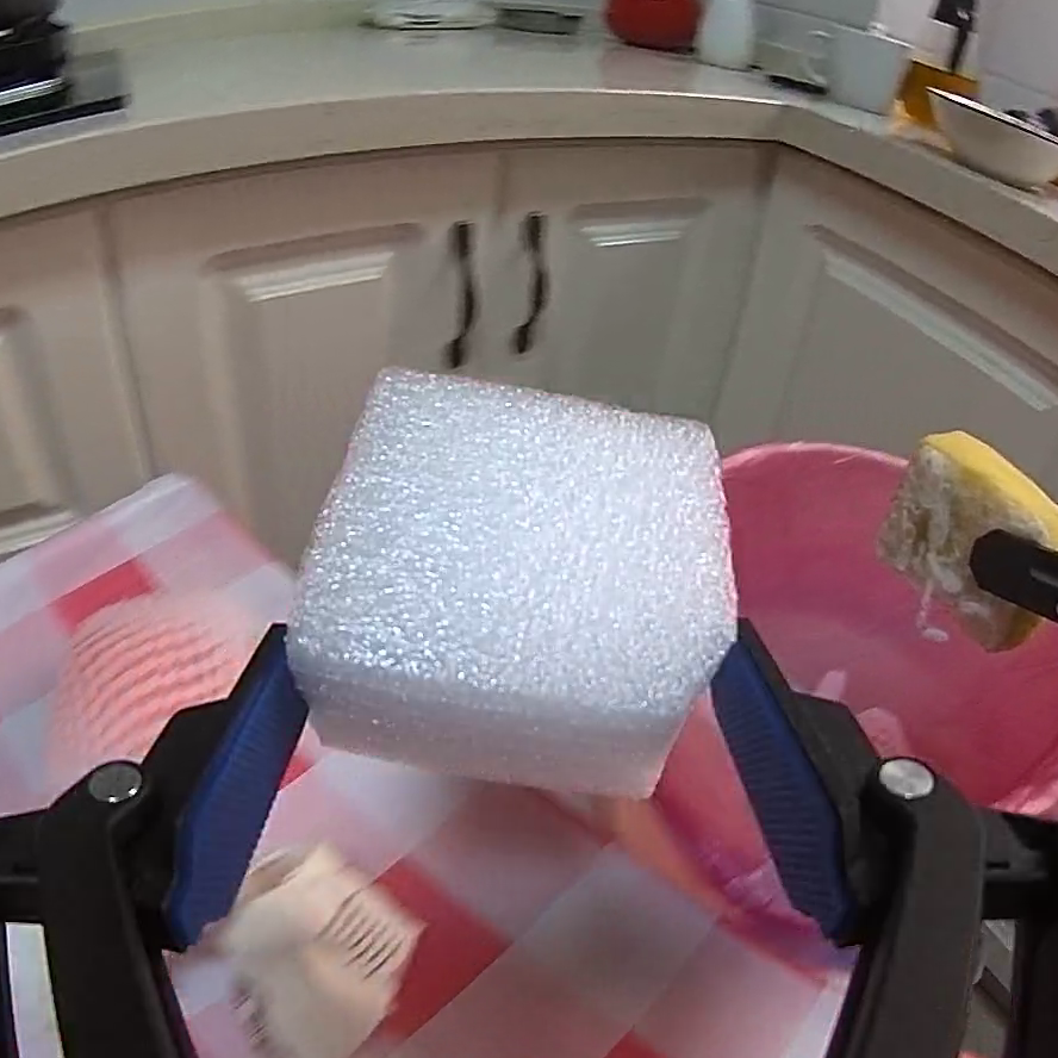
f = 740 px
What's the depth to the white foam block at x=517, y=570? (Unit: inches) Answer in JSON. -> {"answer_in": 4.4}
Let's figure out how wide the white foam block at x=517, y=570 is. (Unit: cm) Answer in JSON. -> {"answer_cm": 6.8}
